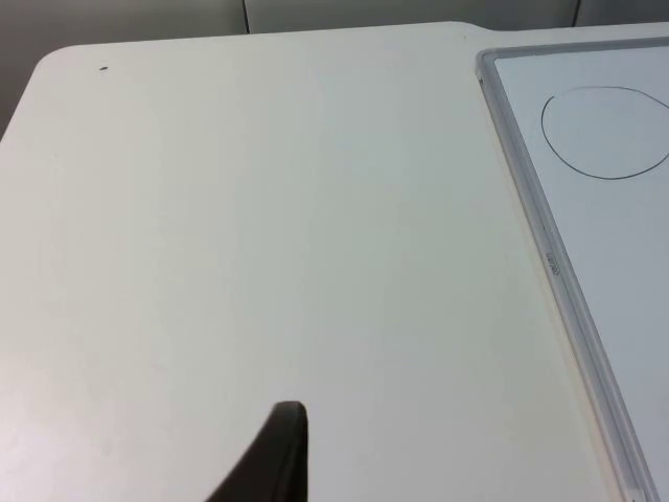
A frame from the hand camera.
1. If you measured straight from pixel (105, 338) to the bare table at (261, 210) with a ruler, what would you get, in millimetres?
164 mm
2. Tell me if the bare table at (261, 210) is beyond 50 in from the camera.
No
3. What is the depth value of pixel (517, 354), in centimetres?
44.1 cm
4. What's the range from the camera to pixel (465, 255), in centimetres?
50.2 cm
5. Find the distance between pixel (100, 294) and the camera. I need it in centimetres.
49.6 cm
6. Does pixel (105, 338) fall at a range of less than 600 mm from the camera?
Yes
